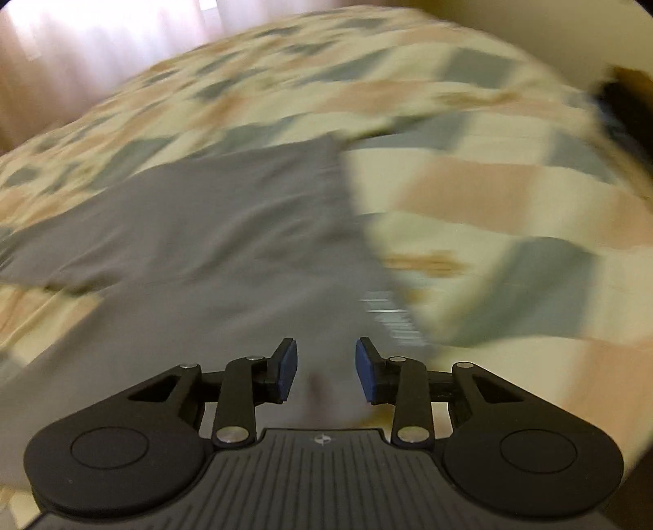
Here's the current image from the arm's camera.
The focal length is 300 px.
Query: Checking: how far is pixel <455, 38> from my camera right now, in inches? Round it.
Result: 18 inches, roughly.
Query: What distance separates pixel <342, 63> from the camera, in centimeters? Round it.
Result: Looks like 52 centimeters.
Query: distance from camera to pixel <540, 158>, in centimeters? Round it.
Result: Close to 30 centimeters.
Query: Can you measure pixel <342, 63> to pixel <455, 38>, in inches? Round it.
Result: ~10 inches
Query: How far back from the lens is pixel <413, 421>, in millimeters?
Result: Approximately 61 millimeters.
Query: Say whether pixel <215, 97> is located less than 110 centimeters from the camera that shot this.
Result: Yes
